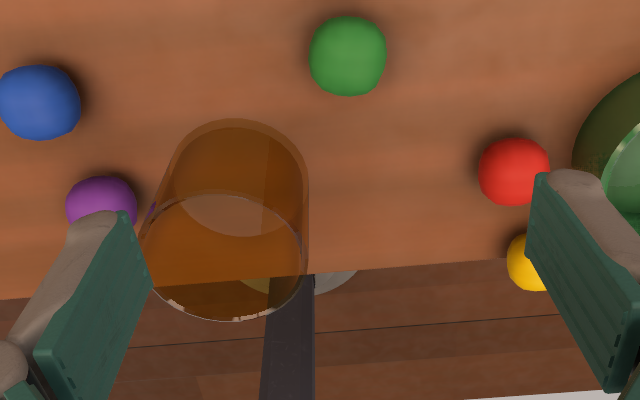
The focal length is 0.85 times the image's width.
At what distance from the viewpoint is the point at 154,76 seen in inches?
10.16

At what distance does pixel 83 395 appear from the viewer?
0.103m

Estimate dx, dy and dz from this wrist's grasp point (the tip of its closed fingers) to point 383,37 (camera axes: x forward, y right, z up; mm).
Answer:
(95, 24, 76)

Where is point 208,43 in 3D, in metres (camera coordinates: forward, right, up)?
(0.250, -0.051, 0.072)

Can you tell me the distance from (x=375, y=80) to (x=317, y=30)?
32mm

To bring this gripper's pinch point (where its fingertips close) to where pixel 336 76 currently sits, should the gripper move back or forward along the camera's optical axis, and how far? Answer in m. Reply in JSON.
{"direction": "forward", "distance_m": 0.093}

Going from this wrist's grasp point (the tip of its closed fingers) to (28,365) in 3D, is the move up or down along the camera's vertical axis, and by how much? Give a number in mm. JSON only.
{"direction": "down", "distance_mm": 22}

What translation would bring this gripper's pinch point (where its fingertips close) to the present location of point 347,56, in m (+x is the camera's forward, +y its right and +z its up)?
(0.088, 0.008, 0.066)

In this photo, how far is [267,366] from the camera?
0.942 m

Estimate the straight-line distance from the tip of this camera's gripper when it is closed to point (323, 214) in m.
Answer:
0.167

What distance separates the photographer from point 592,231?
0.107 metres

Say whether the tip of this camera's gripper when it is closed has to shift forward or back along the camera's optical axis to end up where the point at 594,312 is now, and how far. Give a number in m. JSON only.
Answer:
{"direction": "back", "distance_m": 0.033}

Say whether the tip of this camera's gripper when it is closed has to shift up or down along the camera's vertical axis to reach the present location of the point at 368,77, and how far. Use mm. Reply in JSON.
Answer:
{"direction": "up", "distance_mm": 59}

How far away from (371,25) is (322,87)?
0.033m

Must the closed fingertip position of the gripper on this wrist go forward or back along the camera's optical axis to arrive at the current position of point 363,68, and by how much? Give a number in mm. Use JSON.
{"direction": "forward", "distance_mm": 91}

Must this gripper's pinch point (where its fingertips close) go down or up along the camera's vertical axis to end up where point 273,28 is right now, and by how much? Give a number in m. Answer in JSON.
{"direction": "up", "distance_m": 0.085}

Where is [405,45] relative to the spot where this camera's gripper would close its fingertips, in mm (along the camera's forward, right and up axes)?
(115, 36, 79)

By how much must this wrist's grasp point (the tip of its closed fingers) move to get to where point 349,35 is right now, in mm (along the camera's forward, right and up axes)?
(87, 9, 75)

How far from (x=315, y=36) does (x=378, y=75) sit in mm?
31

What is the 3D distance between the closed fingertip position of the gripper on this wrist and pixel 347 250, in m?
0.183
